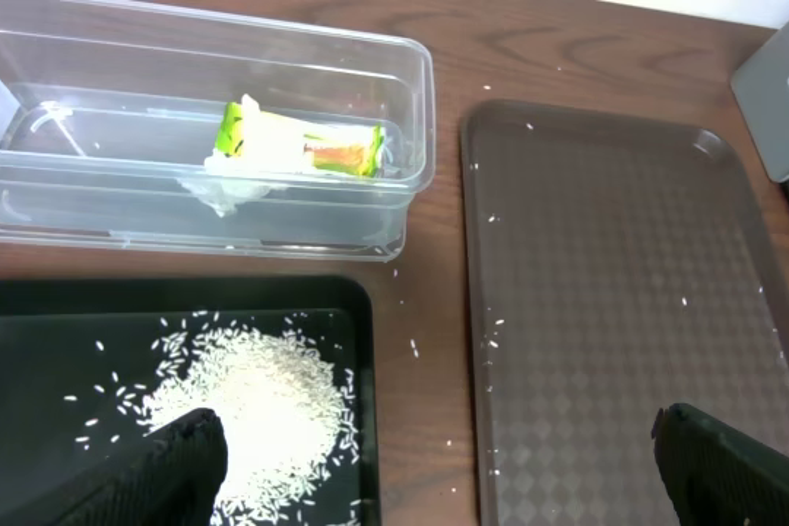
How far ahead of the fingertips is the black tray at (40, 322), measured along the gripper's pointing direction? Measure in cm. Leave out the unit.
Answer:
19.3
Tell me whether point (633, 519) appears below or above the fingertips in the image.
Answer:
below
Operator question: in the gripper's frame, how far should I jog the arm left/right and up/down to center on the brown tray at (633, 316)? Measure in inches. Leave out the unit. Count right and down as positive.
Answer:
[6.5, 5.7]
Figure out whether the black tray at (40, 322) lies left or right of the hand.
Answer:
left
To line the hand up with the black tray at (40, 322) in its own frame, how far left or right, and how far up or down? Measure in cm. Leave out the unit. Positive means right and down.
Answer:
[-26.5, 10.1]
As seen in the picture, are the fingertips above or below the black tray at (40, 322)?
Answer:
below
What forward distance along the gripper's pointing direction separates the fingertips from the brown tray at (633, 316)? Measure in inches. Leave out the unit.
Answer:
10.6
